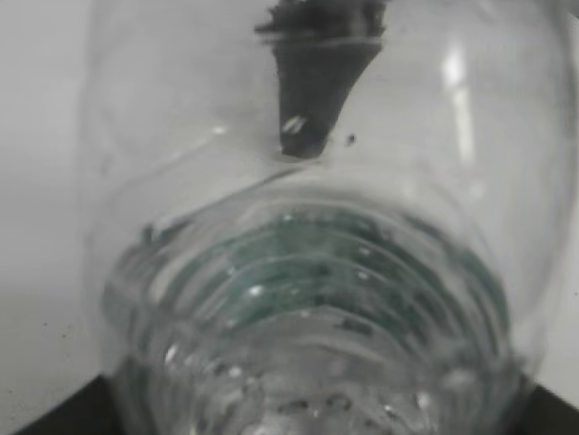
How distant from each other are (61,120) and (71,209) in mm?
100

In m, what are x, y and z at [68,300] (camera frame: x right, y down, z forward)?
(-0.087, 0.032, 0.198)

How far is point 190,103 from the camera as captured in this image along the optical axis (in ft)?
1.064

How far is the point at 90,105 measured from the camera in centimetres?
32.1

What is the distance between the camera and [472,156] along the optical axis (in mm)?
296

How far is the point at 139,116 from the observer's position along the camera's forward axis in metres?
0.310

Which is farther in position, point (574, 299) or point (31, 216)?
point (31, 216)

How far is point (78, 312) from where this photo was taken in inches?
7.59

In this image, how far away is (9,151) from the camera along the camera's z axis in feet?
0.929

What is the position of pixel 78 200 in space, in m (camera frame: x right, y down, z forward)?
(-0.106, -0.009, 0.248)

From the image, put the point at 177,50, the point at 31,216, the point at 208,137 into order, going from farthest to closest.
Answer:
the point at 177,50
the point at 208,137
the point at 31,216

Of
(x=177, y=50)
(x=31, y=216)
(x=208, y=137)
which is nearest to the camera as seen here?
(x=31, y=216)

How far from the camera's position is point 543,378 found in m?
0.171

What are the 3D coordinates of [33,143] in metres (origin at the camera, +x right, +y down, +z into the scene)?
(-0.151, -0.044, 0.291)

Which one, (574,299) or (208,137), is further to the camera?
(208,137)

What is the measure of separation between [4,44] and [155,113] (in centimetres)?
20.8

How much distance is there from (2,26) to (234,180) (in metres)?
0.344

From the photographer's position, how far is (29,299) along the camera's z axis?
0.647ft

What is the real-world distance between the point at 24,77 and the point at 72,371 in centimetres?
27.9

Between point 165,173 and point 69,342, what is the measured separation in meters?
0.111

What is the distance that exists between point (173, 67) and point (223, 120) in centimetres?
7.6

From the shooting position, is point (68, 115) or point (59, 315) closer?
point (59, 315)

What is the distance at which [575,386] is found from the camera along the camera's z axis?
16.8 centimetres
